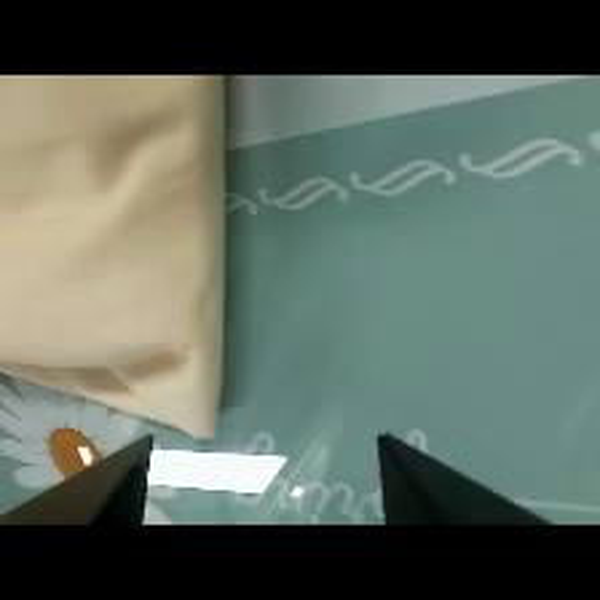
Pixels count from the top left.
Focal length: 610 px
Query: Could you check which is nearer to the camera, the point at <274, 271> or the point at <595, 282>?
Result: The point at <595, 282>.
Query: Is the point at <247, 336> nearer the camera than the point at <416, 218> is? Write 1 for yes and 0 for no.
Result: 0
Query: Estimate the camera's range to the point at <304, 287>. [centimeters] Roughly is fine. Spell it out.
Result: Twenty-three centimetres.
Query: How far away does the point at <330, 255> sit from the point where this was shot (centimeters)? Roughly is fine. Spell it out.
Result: Twenty-two centimetres.
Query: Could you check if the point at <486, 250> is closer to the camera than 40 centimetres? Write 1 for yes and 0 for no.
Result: 1
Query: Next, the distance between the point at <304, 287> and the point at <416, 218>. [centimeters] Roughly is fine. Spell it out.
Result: Five centimetres.
